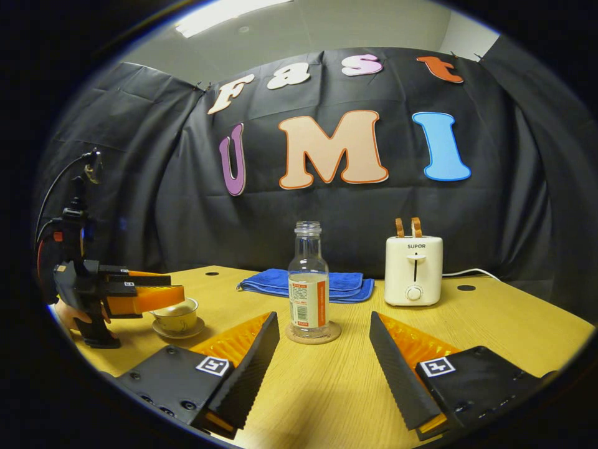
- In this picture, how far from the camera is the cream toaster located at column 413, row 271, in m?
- 0.329 metres.
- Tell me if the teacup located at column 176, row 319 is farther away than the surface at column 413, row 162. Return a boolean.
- False
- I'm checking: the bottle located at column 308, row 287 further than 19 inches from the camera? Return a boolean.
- False
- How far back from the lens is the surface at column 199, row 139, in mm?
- 888 millimetres from the camera.
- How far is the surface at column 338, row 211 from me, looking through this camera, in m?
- The camera is 0.626 metres from the surface at column 338, row 211.
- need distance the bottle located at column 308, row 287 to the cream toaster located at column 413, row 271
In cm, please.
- Roughly 22.2 centimetres in a straight line.
